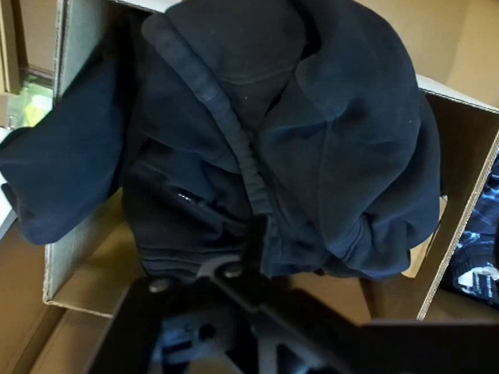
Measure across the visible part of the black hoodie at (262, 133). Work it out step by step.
Real size: about 36.0 cm
Endpoints: (10, 138), (437, 130)
Size in pixels = sqrt((437 - 10)^2 + (138 - 130)^2) = 427 px
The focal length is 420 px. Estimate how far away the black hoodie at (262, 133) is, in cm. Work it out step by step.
Depth = focal length * real size / size in pixels = 420 * 36.0 / 427 = 35.4 cm
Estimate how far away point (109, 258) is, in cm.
50.9
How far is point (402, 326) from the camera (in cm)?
9.4
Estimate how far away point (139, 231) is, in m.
0.449
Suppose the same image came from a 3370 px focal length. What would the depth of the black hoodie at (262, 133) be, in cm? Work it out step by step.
Depth = focal length * real size / size in pixels = 3370 * 36.0 / 427 = 284.1 cm
